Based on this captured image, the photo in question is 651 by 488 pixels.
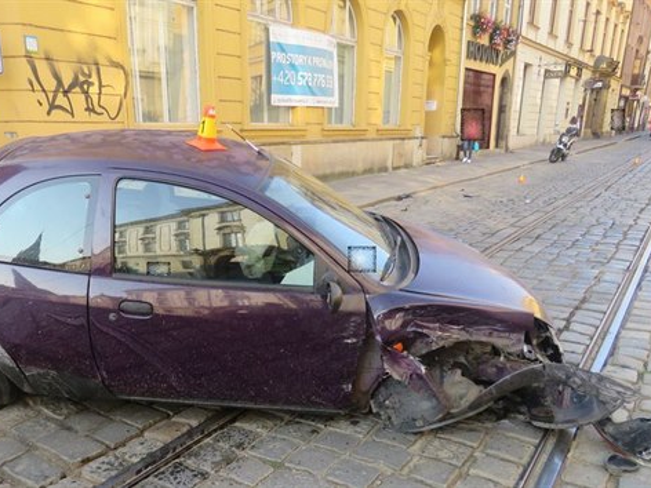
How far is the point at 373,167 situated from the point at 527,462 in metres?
12.7

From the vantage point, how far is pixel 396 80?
53.1ft

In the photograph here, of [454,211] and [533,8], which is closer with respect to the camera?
[454,211]

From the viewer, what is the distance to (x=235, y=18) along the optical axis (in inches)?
392

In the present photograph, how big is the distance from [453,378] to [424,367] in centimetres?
20

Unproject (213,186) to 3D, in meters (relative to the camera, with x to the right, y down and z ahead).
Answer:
(-0.57, -0.29, 2.57)

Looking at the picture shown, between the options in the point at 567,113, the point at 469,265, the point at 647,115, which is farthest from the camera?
the point at 647,115

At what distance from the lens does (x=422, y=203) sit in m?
10.5

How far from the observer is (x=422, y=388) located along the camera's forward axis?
8.94 feet

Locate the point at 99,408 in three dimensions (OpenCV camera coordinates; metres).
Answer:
(-1.33, 0.97, 2.95)

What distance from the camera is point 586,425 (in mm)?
2885

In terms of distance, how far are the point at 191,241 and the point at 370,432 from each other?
1405 millimetres

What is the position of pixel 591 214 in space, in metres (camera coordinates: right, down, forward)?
(4.46, -0.50, 9.14)

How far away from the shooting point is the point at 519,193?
11.8 m

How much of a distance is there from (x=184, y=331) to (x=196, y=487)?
720mm

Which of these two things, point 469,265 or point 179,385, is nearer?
point 179,385

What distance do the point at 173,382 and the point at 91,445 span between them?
0.54 metres

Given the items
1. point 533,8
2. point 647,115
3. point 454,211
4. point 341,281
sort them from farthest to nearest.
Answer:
point 647,115, point 533,8, point 454,211, point 341,281

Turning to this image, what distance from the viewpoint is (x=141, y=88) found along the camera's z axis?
8.85 metres

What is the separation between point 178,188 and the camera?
257 centimetres

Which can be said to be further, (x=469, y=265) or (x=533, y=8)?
(x=533, y=8)

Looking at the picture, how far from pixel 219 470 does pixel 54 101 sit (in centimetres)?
684

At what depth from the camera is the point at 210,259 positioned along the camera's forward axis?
2569mm
